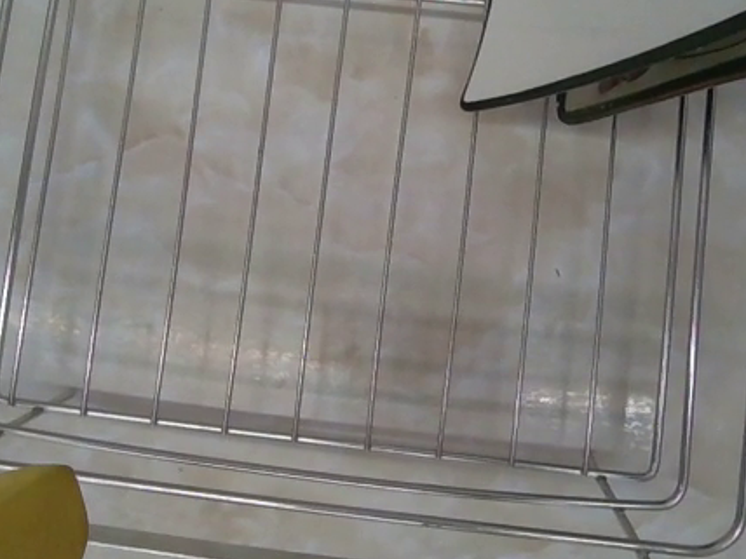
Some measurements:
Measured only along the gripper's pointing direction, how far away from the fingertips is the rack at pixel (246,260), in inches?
8.3 inches
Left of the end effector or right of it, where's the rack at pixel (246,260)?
left
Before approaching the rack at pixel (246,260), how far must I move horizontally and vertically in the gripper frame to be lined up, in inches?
3.0 inches to the left, 2.8 inches down
